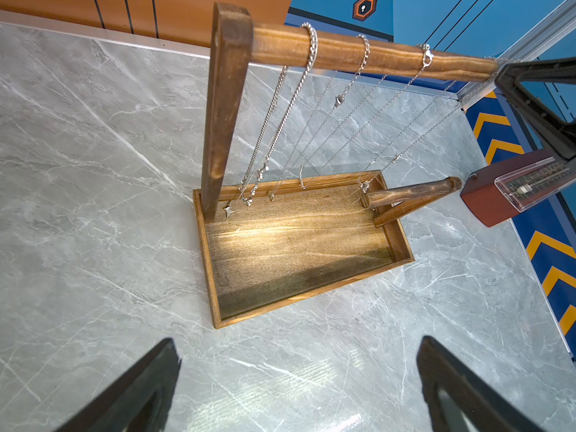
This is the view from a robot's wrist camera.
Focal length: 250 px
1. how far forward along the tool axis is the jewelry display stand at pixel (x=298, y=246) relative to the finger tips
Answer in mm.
The jewelry display stand at pixel (x=298, y=246) is 235mm ahead.
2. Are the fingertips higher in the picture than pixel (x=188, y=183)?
No.
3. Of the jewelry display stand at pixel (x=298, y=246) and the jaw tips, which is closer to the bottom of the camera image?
The jaw tips are nearer the bottom of the camera image than the jewelry display stand at pixel (x=298, y=246).
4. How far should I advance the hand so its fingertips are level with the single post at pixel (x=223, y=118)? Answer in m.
Looks like 0.104m.
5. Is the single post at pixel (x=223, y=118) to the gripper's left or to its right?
Left, no doubt.
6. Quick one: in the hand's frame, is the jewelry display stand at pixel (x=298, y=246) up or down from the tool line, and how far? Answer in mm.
The gripper's vertical error to the jewelry display stand at pixel (x=298, y=246), expressed in its own frame, is 117mm down.
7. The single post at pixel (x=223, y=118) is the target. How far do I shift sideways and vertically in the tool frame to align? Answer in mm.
In the tool frame, pointing the fingers straight at the single post at pixel (x=223, y=118) calls for a shift of 48mm left and 65mm up.
